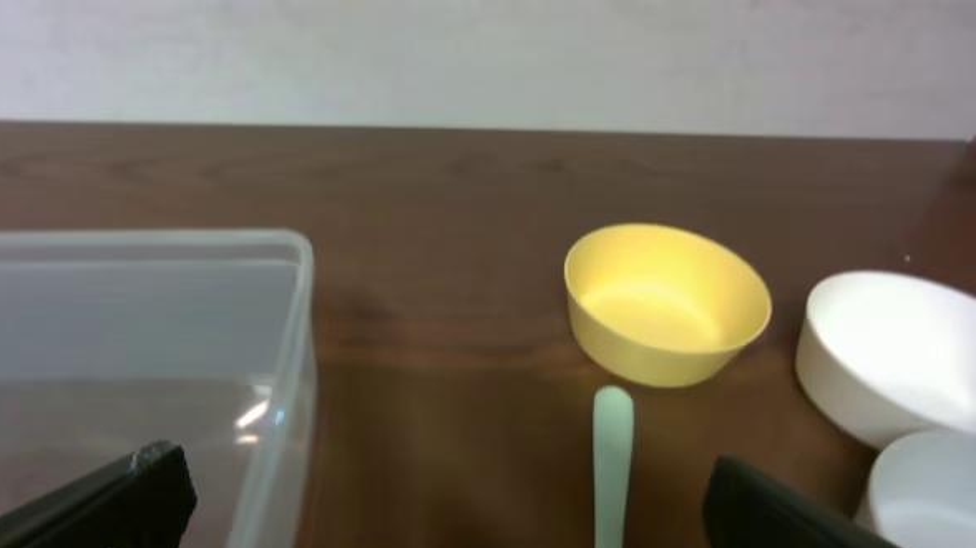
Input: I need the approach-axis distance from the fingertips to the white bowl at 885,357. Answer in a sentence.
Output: Measured along the approach axis, the fingertips are short of the white bowl at 885,357 by 21.7 cm.
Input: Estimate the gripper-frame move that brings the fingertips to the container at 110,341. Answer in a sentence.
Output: The fingertips will meet the container at 110,341 after a gripper-frame move of 18.7 cm to the left, 7.7 cm down and 19.1 cm forward.
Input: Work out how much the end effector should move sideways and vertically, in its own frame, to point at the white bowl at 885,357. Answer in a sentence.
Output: To center the white bowl at 885,357 on the tool axis, the gripper moves 27.7 cm to the right and 10.2 cm down.
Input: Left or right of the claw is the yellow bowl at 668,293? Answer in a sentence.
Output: Aligning the TCP with the yellow bowl at 668,293 requires a shift to the right.
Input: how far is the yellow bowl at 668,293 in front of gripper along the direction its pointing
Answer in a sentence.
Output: Only counting the approach direction, the yellow bowl at 668,293 is forward of the fingertip plane by 27.7 cm.
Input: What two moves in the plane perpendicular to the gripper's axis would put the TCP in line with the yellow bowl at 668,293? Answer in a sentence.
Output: The sideways and vertical offset from the gripper's axis to the yellow bowl at 668,293 is 16.0 cm to the right and 8.4 cm down.
